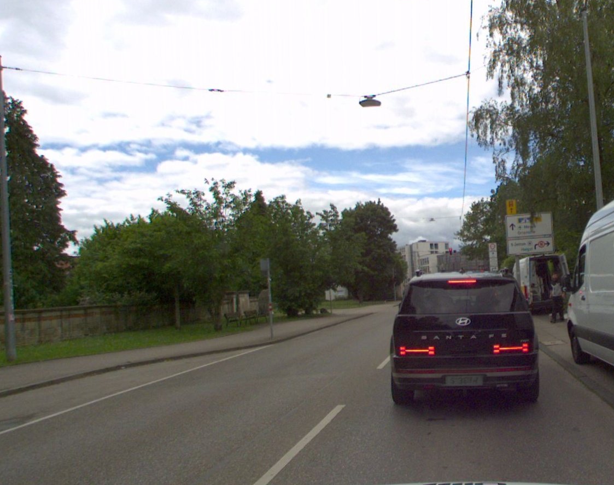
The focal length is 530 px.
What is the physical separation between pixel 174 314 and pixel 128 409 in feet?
84.0

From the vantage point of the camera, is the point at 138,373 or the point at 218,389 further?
the point at 138,373

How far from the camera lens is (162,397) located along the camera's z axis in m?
9.38

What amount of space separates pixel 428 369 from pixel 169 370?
908 cm

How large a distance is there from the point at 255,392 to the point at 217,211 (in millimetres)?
16187

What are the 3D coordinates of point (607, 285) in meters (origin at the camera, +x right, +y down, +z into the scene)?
(3.94, 0.53, 6.24)

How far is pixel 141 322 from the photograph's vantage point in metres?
30.1

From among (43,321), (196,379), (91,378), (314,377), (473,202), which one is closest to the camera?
(314,377)

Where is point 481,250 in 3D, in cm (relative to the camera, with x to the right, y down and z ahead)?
(2016, 74, 5851)

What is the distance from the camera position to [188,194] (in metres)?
23.6

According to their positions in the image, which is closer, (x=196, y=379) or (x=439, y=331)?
(x=439, y=331)

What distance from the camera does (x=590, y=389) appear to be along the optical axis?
654cm

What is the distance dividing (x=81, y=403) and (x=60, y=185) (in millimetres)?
49595

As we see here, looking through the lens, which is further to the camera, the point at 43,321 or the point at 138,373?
the point at 43,321

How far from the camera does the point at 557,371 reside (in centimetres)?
809

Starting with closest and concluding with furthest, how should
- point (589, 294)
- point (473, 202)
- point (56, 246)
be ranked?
point (589, 294) < point (56, 246) < point (473, 202)

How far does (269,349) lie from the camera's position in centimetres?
1706

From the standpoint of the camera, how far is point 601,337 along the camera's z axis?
6.57 meters

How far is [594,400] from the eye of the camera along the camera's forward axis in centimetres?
591

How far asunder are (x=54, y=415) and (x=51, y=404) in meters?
1.21

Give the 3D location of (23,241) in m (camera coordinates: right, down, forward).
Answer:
(-22.19, 0.20, 52.49)

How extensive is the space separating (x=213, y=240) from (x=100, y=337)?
6.20m

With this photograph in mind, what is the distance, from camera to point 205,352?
17.2 metres
